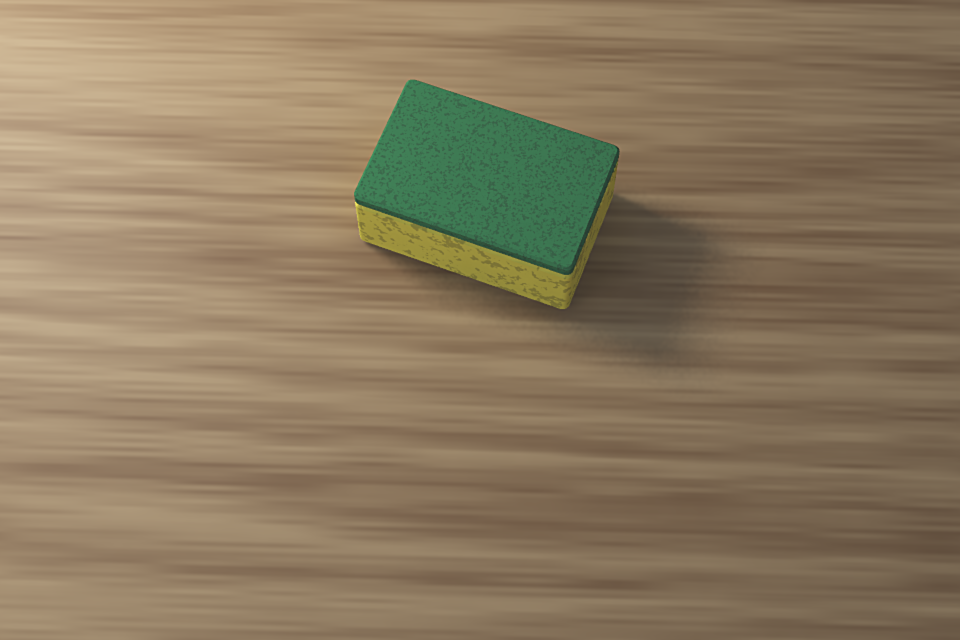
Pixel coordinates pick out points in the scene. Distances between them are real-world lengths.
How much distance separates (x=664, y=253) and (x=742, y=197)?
0.135ft

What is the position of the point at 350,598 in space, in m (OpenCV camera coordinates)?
(-0.046, 0.100, 0.587)

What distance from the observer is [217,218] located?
65.2 centimetres

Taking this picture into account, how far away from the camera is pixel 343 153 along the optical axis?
2.179 ft

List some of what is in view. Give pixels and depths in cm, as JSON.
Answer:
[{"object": "sponge", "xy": [486, 193], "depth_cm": 61.4}]

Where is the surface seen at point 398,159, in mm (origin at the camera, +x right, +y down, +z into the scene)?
(-31, -61, 621)

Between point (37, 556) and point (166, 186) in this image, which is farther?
point (166, 186)

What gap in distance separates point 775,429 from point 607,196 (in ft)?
0.361

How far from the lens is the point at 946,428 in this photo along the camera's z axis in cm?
61.4

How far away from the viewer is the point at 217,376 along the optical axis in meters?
0.623

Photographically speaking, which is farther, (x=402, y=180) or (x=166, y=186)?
(x=166, y=186)

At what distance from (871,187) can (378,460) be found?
227 millimetres

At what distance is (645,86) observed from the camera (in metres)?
0.677

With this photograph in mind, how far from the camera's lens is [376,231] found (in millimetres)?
633

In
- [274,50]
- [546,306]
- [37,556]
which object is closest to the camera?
[37,556]

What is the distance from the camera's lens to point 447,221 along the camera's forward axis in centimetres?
60.9

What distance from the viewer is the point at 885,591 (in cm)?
58.8

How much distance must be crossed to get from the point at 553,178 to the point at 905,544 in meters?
0.187
